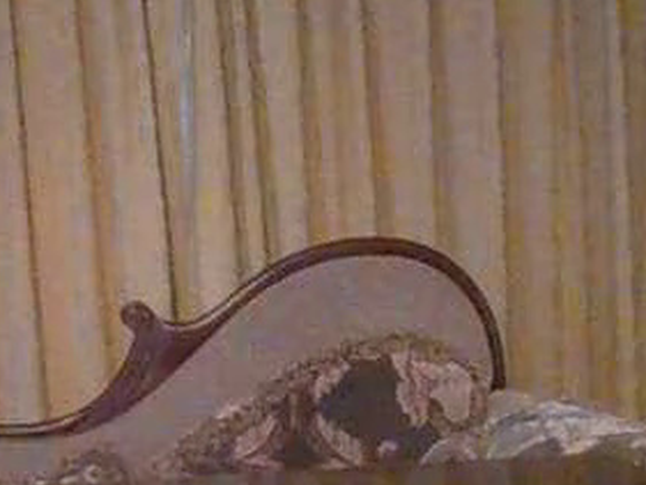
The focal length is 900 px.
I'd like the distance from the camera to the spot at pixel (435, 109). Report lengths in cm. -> I'd say 267.2 centimeters.
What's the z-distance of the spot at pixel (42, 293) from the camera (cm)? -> Close to 246.5 centimeters.
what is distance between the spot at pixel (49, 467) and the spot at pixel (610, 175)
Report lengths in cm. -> It's about 176.1 centimeters.
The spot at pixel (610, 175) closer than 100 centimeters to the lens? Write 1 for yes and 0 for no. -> 0
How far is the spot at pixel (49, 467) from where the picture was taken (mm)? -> Maybe 1764 millimeters.
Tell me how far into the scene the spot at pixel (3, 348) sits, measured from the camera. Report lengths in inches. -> Looks like 96.1 inches.
